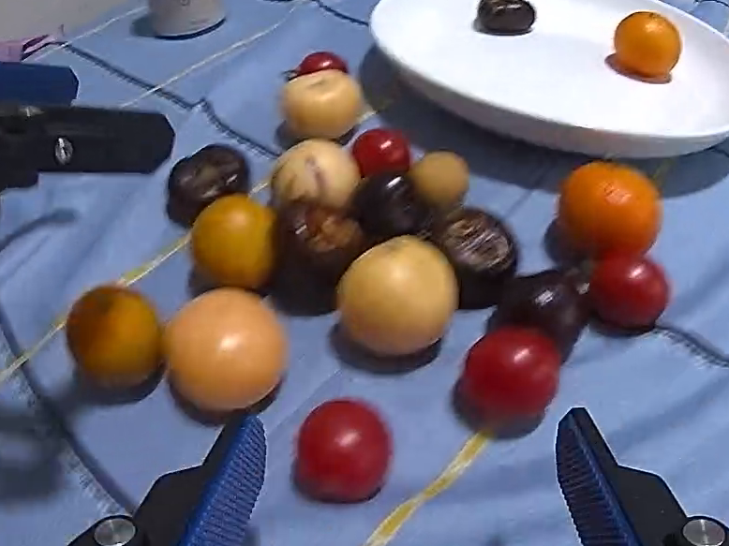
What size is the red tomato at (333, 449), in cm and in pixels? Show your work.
True size ≈ 2.9 cm
Endpoints: (293, 447), (393, 454)
Size in pixels = √((393 - 293)² + (454 - 447)²) = 100 px
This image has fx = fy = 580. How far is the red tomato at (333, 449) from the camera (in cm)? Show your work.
Depth = focal length · true size / size in pixels = 580 · 2.9 / 100 = 16.8 cm
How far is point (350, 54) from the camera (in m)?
0.378
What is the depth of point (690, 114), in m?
0.321
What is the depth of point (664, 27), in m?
0.329
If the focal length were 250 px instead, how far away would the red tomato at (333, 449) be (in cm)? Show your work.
Depth = focal length · true size / size in pixels = 250 · 2.9 / 100 = 7.2 cm
